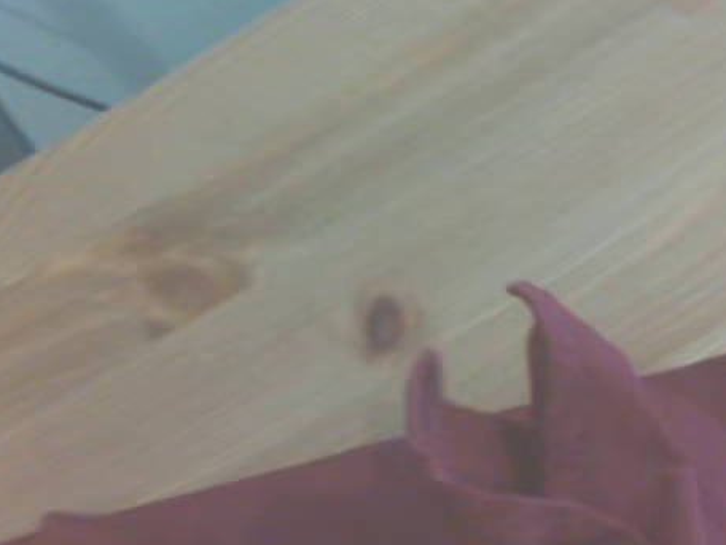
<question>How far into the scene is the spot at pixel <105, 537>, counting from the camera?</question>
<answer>0.250 m</answer>
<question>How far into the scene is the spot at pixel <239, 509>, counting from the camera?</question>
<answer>0.252 m</answer>
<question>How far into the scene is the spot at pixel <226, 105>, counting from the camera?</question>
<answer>0.315 m</answer>
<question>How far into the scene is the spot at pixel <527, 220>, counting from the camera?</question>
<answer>0.277 m</answer>
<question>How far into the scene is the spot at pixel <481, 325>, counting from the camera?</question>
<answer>0.266 m</answer>
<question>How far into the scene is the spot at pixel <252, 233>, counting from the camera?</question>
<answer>0.291 m</answer>
